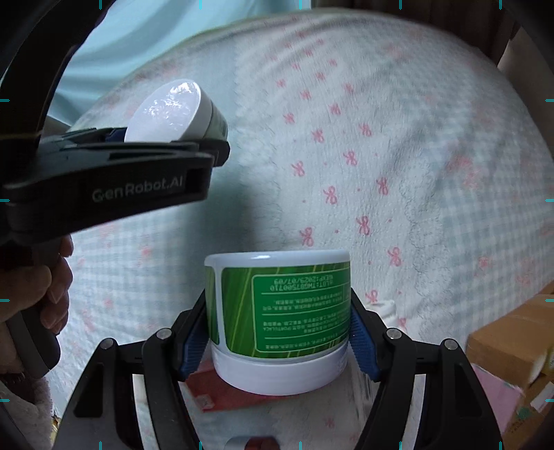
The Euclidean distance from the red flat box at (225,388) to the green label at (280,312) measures 0.118 m.
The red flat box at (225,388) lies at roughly 0.130 m from the camera.
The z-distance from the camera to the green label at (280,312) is 0.068 m.
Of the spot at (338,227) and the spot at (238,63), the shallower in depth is the spot at (338,227).
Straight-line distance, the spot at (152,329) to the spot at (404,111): 0.362 m.
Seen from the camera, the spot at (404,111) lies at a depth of 0.169 m.
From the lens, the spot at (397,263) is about 0.154 m away.
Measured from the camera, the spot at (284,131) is 0.191 m away.
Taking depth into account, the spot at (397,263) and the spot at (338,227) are 0.059 m apart.
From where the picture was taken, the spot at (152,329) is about 0.187 m away.
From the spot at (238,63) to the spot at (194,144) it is 0.231 m.
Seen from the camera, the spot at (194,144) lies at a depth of 0.097 m.
